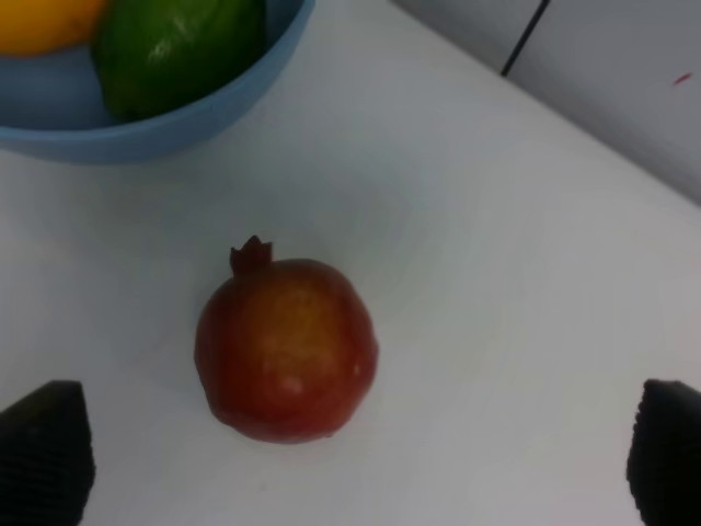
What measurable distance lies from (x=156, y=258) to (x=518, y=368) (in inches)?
6.88

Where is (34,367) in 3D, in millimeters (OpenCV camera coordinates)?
(-134, 43, 285)

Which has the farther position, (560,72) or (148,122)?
(560,72)

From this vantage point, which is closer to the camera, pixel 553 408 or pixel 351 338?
pixel 351 338

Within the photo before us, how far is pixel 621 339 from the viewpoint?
1.034 feet

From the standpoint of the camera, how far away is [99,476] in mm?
274

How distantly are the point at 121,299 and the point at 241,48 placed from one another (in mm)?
122

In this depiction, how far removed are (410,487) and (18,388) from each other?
172mm

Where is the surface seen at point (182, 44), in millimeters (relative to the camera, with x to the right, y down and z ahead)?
(-64, -86, 258)

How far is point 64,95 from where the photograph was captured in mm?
296

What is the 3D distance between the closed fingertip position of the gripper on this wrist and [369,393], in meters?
0.18

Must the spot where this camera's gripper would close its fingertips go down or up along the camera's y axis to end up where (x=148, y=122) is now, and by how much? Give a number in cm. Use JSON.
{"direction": "up", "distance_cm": 8.0}

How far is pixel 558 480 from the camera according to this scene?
0.958ft

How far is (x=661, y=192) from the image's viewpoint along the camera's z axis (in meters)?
0.34

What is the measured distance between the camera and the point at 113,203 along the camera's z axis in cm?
31.0

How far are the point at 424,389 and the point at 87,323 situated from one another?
0.15 m

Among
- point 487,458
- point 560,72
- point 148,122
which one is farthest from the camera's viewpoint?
point 560,72

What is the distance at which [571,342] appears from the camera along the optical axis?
312 millimetres

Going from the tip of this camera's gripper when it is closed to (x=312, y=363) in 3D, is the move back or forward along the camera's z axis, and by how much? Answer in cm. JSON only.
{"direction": "forward", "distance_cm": 11.5}

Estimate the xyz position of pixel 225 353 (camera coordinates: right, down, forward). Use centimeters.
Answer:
(-4.3, 3.0, 23.2)

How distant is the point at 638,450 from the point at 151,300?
228 mm

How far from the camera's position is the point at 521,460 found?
0.29 metres

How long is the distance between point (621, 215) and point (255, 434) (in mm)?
213

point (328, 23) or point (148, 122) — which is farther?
point (328, 23)

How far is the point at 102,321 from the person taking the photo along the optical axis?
0.29 meters

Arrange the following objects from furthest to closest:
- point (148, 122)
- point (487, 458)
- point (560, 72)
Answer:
point (560, 72)
point (487, 458)
point (148, 122)

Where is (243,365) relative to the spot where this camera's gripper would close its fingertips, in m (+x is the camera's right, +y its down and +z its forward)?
(-0.041, 0.004, 0.110)
